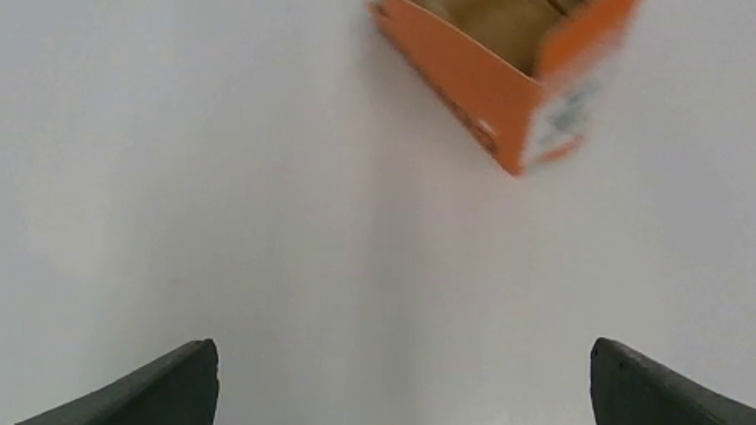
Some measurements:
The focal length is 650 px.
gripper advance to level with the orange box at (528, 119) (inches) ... 6
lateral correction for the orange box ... right
